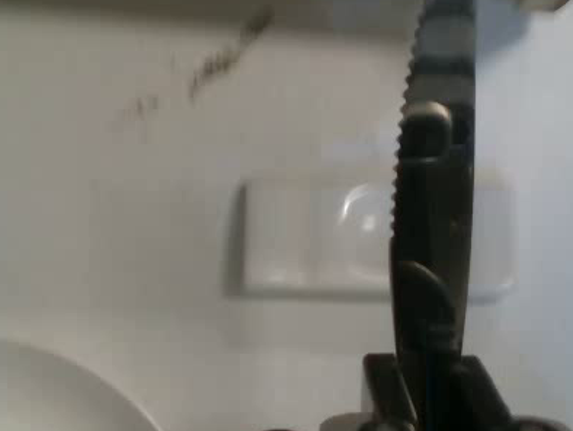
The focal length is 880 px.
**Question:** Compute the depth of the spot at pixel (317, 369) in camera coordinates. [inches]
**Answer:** The spot at pixel (317, 369) sits about 12.7 inches away.

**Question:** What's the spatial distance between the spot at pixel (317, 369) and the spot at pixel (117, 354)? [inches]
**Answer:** Just about 2.9 inches.

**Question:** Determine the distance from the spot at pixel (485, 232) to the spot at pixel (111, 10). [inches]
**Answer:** approx 6.3 inches

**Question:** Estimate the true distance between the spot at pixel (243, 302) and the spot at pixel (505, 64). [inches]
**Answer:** 5.2 inches or so.

